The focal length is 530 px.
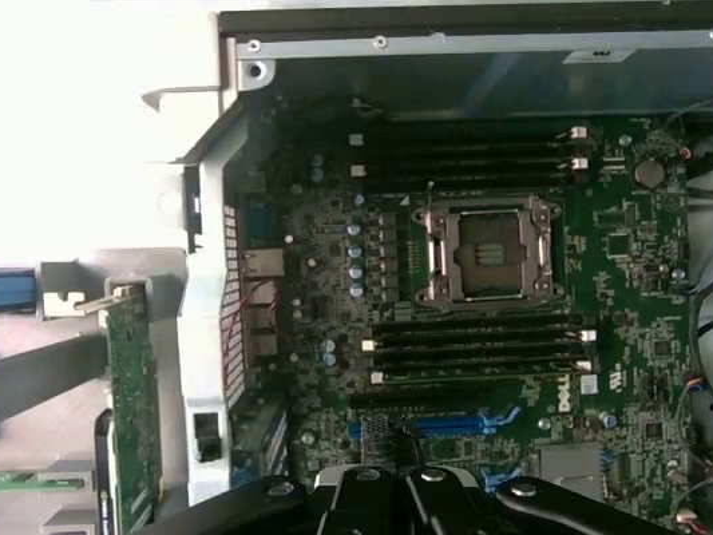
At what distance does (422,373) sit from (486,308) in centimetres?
6.3

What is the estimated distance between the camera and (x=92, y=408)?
1.224 ft

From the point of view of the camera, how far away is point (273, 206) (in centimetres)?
35.7

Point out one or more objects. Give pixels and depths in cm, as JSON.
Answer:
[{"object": "gpu", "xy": [134, 408], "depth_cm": 32.0}, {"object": "processor socket", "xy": [488, 252], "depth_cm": 35.7}]

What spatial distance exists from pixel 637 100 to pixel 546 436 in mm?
231

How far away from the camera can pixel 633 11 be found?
0.21m

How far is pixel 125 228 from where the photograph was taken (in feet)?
1.24

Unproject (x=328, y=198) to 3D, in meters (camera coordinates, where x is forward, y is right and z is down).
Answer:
(0.358, -0.019, -0.047)

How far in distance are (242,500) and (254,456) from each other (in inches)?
6.50

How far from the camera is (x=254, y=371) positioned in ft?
1.10

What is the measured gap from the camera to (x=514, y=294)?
35.7cm

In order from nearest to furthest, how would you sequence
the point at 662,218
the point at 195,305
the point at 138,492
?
the point at 195,305 → the point at 138,492 → the point at 662,218

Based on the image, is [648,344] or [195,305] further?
[648,344]

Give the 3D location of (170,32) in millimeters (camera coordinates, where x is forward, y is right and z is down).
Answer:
(208, -73, -92)

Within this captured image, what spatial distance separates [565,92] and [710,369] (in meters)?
0.24

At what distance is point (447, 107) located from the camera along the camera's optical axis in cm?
33.8

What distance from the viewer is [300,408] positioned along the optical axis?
362 mm

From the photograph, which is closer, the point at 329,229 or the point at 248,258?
the point at 248,258
